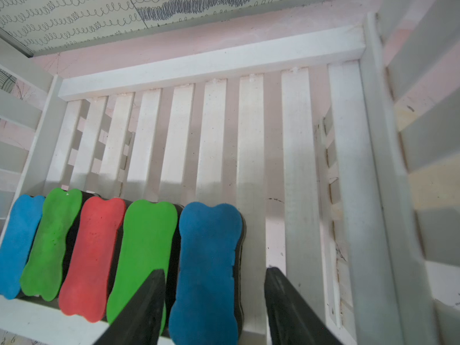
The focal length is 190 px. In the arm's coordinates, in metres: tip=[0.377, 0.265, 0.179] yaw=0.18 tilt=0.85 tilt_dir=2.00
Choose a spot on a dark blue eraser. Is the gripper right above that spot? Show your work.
Dark blue eraser: at (209, 238)
Going straight down, the gripper lands at: (218, 276)
Gap right in the picture ≈ -0.006 m
Gap up in the picture ≈ 0.018 m
Picture right, in the arm's axes = (cos(yaw), sin(yaw)) = (cos(0.18), sin(0.18)) = (0.984, 0.179)
Picture up, in the arm's axes = (-sin(yaw), cos(yaw)) = (-0.179, 0.984)
Move = gap right × picture right + gap up × picture up = -0.006 × (0.984, 0.179) + 0.018 × (-0.179, 0.984) = (-0.009, 0.017) m
New position = tip + move = (0.377, 0.265) + (-0.009, 0.017) = (0.368, 0.282) m
Distance to move = √((-0.009)² + 0.017²) = 0.019 m
Lined up (within 0.02 m)? 0.019 < 0.02, so yes
